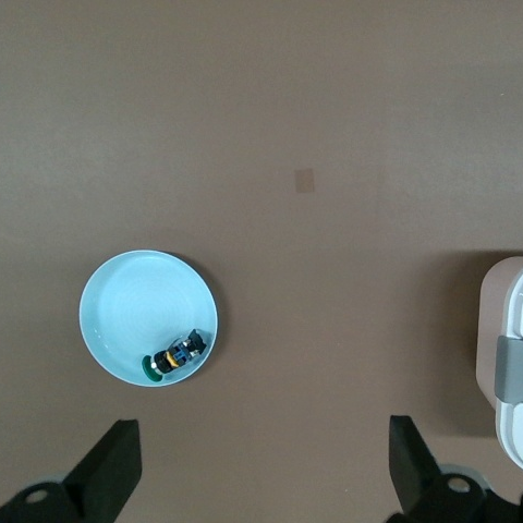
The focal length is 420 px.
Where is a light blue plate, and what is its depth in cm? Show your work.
Location: (144, 300)
Edges: (80, 318), (217, 318)
Apparent size = 217 − 80 = 137 px
Actual size ≈ 18.4 cm
Distance = focal length × actual size / apparent size = 420 × 18.4 / 137 = 56.4 cm
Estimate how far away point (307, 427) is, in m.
0.585
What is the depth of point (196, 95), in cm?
53.1
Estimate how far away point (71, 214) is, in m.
0.559
